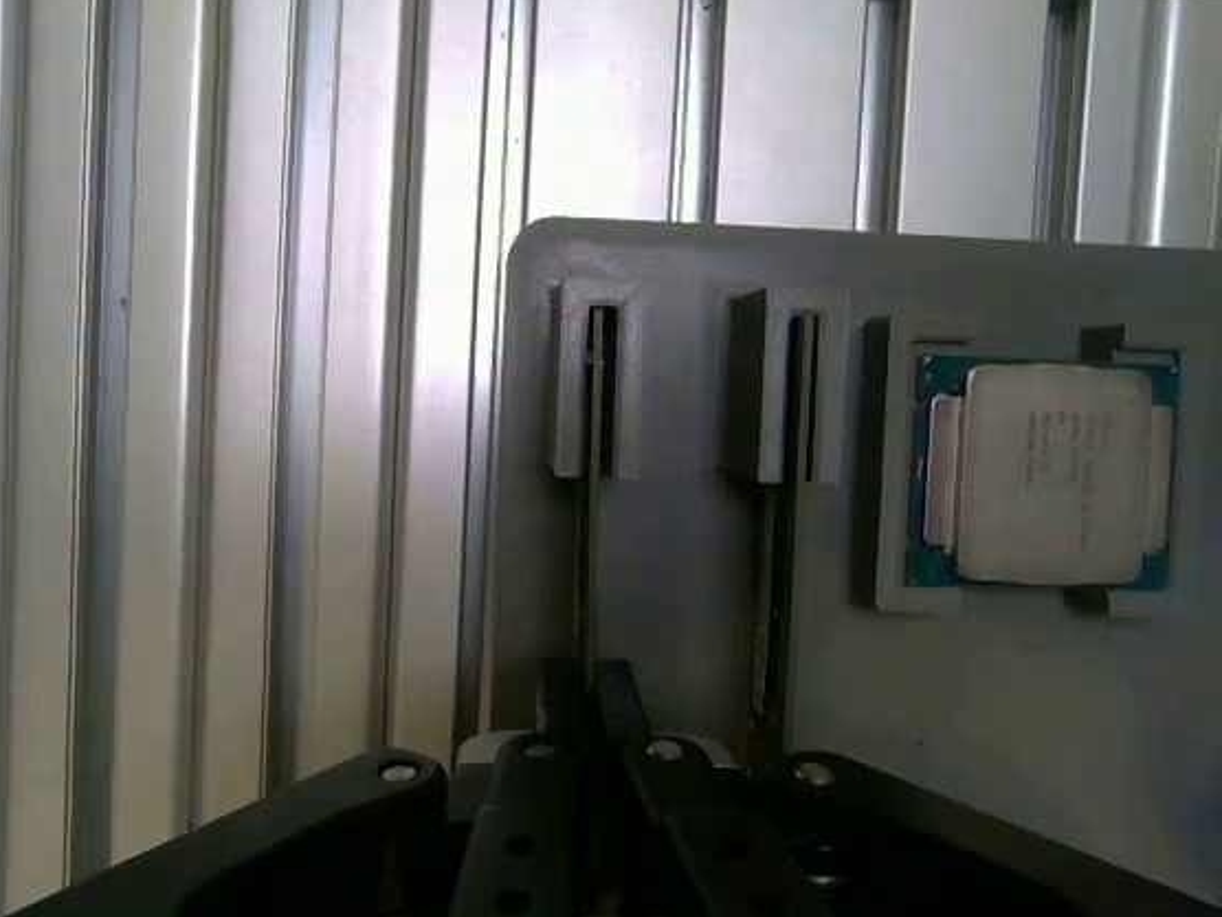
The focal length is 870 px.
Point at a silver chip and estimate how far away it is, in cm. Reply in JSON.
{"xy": [1045, 473], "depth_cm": 16.4}
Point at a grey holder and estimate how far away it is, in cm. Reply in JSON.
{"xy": [686, 610], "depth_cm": 17.5}
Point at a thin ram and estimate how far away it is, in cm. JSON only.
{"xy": [583, 568], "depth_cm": 16.8}
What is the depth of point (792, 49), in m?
0.18
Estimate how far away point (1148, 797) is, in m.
0.18
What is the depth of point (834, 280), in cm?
17.5
